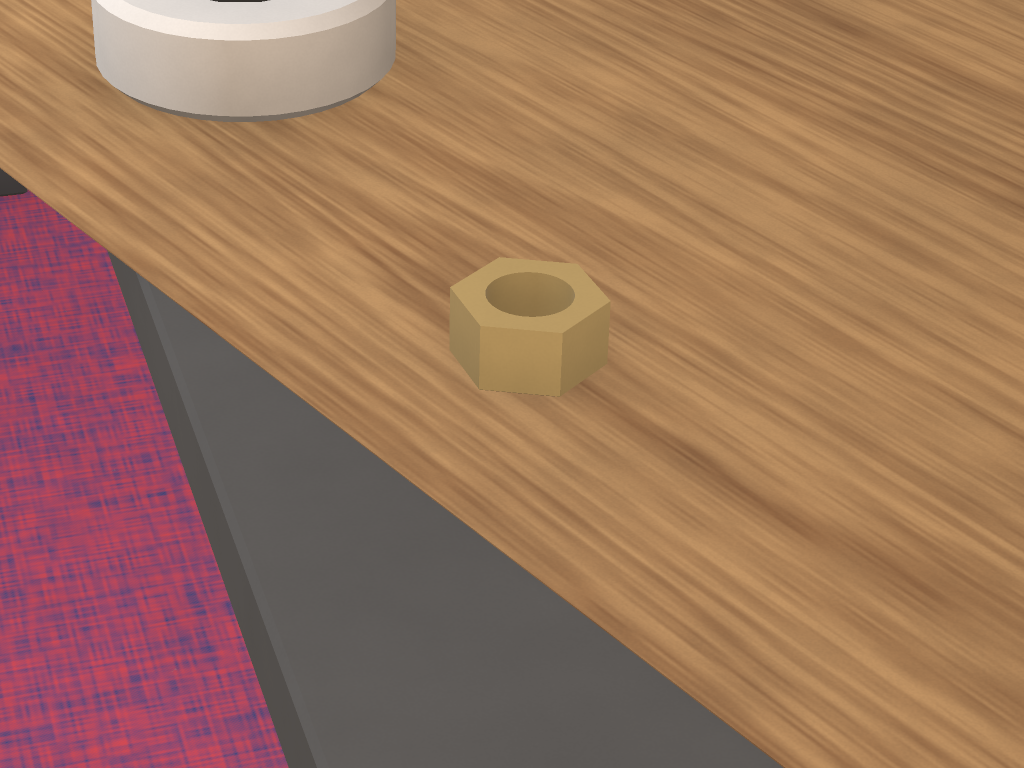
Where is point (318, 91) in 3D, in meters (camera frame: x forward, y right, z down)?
(0.774, -0.064, -0.097)

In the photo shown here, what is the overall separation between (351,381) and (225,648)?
105.7 cm

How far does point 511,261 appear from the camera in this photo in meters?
0.657

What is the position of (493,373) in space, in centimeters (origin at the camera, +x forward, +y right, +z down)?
(63.4, -0.5, -0.3)

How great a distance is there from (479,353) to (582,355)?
0.029m

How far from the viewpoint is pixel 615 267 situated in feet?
2.290

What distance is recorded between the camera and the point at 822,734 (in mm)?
520

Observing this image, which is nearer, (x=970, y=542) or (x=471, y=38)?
(x=970, y=542)

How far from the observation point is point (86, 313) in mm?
2059

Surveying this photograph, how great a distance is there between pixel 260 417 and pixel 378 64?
20.6cm

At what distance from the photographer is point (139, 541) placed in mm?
1774

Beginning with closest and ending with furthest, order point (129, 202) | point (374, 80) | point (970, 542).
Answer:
point (970, 542) → point (129, 202) → point (374, 80)

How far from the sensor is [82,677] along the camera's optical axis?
5.370ft

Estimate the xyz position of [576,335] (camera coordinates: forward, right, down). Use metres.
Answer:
(0.631, 0.017, -0.013)

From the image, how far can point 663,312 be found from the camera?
0.676 metres

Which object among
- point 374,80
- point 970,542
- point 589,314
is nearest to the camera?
point 970,542

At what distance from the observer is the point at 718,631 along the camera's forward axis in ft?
1.806

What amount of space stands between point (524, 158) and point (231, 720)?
0.918 m

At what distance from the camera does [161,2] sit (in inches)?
30.30

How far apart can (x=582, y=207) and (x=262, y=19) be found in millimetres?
125
